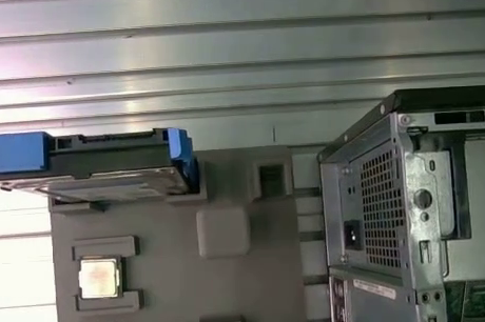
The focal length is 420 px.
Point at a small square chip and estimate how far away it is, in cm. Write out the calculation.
Position in the image: (100, 278)
Edge pixels: (78, 278), (120, 278)
Size in pixels = 120 - 78 = 42 px
Actual size ≈ 3.6 cm
Distance from the camera = focal length * actual size / size in pixels = 420 * 3.6 / 42 = 36.0 cm
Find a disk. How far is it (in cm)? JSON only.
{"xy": [82, 168], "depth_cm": 22.3}
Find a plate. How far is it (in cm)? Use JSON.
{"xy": [209, 286], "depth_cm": 36.8}
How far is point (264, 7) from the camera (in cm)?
38.6
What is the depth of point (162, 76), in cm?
38.3
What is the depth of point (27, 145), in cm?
21.8
